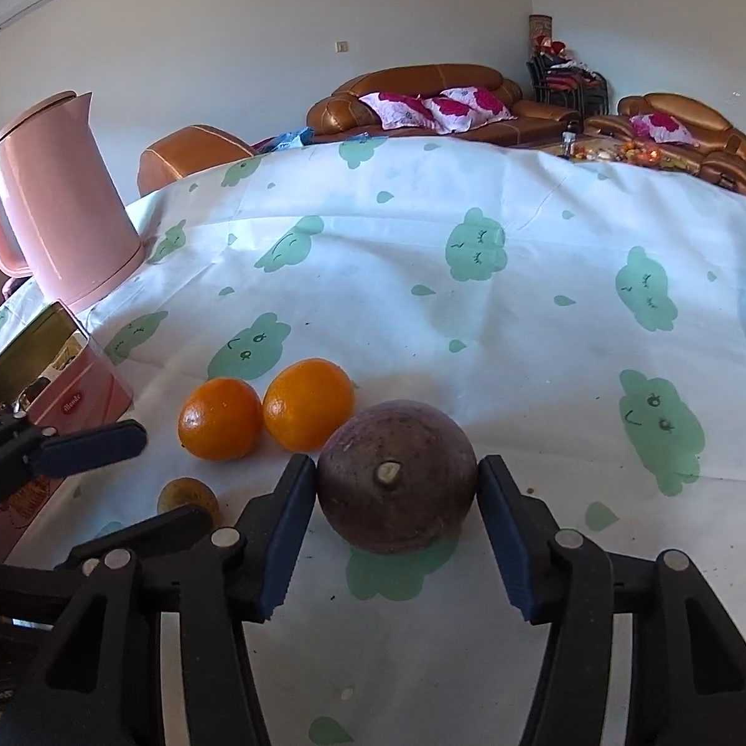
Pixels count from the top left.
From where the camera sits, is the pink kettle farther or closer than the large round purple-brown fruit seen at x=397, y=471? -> farther
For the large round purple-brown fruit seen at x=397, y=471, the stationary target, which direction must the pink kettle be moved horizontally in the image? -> right
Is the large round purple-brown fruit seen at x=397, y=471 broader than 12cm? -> nope
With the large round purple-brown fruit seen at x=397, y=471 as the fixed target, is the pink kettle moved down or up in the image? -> down
